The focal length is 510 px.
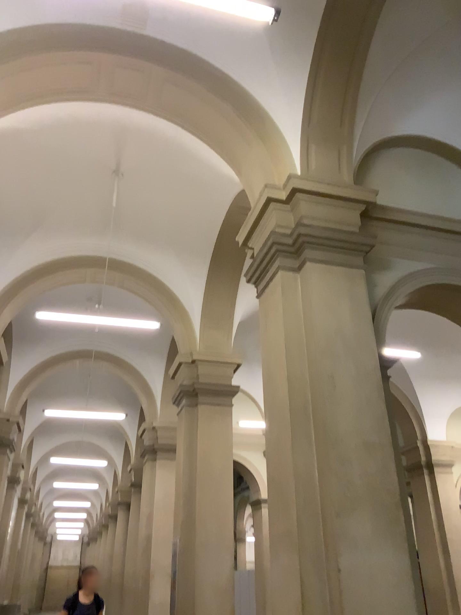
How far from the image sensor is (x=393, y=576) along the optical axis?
3.28 metres

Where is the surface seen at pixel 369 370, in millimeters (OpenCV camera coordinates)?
(1082, 501, 4020)

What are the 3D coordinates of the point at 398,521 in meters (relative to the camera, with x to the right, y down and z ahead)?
(1.14, 1.46, 3.49)

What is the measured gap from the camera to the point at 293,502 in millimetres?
3629

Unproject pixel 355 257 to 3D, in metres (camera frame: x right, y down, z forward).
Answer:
(1.08, -0.43, 4.48)

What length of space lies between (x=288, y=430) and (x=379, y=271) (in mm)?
1783

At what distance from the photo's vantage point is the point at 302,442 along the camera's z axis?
376 centimetres

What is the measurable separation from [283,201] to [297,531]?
2711 millimetres

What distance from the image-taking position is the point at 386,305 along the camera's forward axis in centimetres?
459

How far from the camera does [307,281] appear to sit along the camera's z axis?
13.8 feet

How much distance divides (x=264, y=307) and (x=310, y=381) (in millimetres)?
926

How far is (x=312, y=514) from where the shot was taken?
3547 mm

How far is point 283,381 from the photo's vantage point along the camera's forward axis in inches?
159

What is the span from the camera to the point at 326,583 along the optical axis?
3.33m

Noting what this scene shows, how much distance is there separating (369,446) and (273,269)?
1699mm

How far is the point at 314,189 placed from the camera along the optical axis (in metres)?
4.64
